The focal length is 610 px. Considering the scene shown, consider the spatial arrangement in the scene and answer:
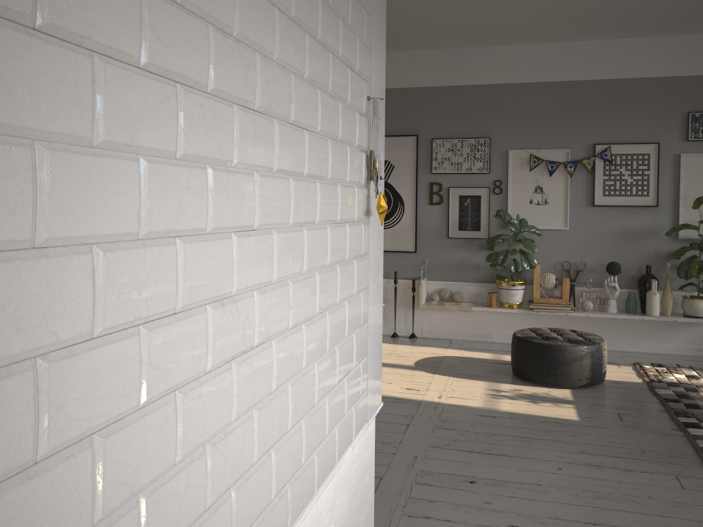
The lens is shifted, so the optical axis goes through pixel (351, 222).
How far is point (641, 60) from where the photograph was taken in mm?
5786

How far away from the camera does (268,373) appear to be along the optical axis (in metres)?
1.29

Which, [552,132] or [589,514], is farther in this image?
[552,132]

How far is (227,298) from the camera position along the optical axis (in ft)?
3.67

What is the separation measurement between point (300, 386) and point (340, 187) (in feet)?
1.96

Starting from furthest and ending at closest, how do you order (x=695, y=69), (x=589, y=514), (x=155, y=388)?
(x=695, y=69)
(x=589, y=514)
(x=155, y=388)

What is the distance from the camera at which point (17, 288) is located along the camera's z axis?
0.64 metres

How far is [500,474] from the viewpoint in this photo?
3108mm

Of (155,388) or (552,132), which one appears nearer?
(155,388)

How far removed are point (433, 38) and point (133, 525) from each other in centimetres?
561

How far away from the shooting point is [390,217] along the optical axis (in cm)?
644

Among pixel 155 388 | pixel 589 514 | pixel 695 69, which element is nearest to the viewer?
pixel 155 388

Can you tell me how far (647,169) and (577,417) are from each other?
2.86m

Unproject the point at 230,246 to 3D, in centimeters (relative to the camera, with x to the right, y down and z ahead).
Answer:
(-22, 4, 111)

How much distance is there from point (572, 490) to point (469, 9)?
3690 millimetres

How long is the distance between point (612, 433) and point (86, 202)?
3762 millimetres

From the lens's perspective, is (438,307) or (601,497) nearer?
(601,497)

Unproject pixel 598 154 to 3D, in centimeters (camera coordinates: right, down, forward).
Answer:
(238, -65, 587)

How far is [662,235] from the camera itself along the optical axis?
5772mm

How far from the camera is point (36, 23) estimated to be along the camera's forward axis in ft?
2.19

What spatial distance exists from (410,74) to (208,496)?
5.76 m

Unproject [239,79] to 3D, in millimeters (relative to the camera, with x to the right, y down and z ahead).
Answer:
(-208, -266, 1133)

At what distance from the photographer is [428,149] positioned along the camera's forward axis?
6.34 m
